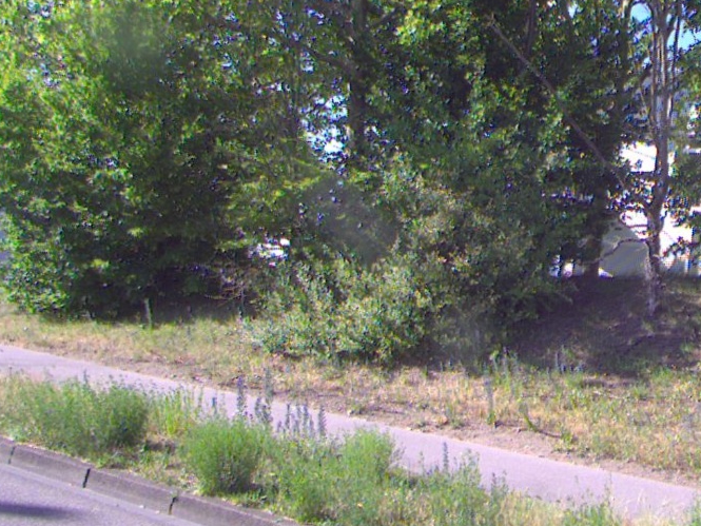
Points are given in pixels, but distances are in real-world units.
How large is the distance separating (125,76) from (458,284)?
7075 mm

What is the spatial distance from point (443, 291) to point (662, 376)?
10.3 feet

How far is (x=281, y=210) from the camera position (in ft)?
53.2

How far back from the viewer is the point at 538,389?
40.7 ft

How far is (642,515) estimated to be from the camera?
7.79 meters

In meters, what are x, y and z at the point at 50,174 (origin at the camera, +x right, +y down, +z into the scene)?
(-4.66, -1.32, 18.36)

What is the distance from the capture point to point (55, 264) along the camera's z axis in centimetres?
1885

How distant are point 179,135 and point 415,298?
6488mm

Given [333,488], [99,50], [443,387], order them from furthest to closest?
1. [99,50]
2. [443,387]
3. [333,488]

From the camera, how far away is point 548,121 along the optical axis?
1826 cm

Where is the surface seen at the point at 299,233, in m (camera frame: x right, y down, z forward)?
(-0.69, -0.41, 16.11)

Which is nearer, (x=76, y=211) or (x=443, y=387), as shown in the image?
(x=443, y=387)

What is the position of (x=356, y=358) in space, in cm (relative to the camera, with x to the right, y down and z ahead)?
(11, 125, 1441)

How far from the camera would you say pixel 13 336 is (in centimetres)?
1754

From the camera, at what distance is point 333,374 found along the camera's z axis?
13759mm

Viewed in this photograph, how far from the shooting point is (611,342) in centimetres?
1343

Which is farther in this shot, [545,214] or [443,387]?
[545,214]

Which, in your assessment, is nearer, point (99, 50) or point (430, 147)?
point (430, 147)

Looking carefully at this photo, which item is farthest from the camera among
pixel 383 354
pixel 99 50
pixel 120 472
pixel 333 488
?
pixel 99 50

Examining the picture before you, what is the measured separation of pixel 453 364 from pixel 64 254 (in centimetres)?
735

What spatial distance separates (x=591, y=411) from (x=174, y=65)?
456 inches

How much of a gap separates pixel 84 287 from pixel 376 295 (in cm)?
677

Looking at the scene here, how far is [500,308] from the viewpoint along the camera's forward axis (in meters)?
14.5
